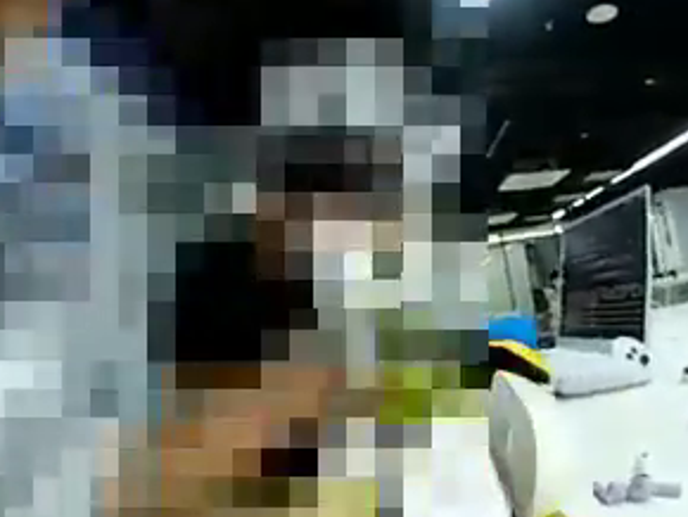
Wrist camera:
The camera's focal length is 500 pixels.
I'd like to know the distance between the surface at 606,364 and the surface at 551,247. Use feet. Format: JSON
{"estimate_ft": 14.6}
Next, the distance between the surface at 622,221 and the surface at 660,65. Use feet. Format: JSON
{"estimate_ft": 11.1}
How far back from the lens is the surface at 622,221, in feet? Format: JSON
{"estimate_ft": 2.2}
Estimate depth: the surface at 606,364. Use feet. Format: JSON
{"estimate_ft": 1.8}
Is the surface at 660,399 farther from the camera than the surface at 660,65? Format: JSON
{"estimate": false}
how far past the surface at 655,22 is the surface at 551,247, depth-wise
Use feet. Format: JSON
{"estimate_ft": 6.8}
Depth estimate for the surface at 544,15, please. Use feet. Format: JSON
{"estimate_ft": 8.9}
